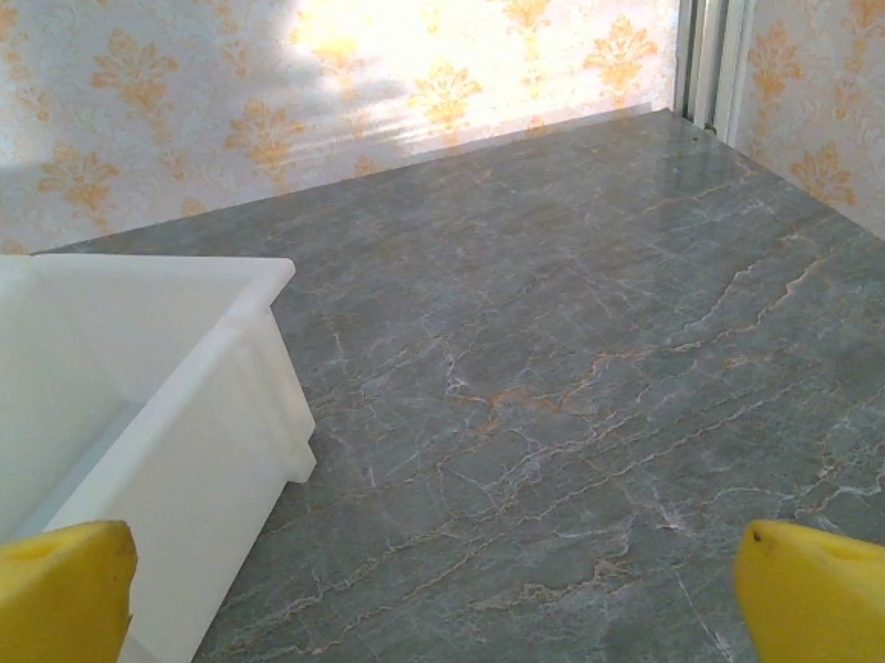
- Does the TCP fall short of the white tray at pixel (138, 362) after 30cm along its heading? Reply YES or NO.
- NO
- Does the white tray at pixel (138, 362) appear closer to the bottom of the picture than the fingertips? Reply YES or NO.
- NO
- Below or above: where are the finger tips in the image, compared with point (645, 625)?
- Above
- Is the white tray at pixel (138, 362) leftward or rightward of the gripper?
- Left
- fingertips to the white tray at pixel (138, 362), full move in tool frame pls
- 12.5cm to the left, 5.1cm down and 14.9cm forward
